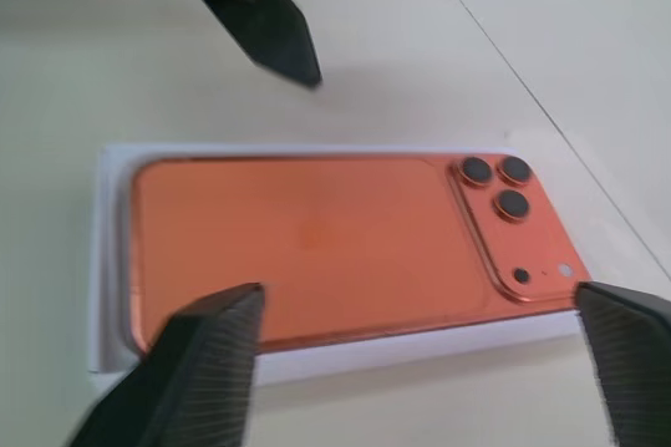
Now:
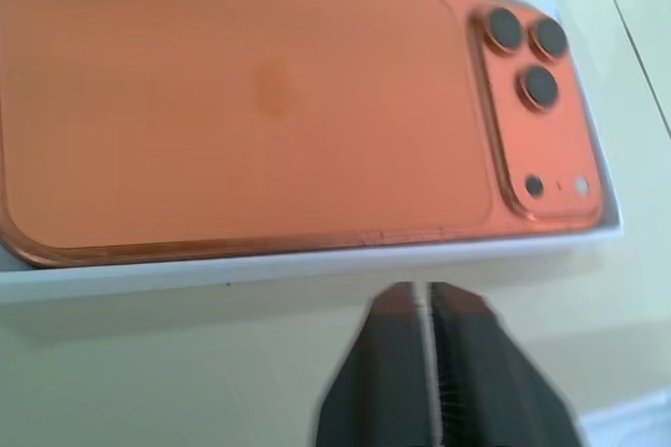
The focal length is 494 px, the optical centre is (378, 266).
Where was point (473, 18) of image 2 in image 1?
moved
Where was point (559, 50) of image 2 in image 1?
moved
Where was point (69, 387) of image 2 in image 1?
out of view
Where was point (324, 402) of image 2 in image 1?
on the gripper
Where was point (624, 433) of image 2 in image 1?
out of view
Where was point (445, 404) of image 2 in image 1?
on the gripper
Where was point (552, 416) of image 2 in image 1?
on the gripper
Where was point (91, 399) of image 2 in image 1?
out of view
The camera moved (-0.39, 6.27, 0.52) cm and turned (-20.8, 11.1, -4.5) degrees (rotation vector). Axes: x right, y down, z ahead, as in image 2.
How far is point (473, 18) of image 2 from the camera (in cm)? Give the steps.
Same point in image 1: it moved, so can't triangulate
Depth by eye: about 15.8 cm
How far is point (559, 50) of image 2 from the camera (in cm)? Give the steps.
Same point in image 1: it moved, so can't triangulate
Depth by eye: about 16.8 cm
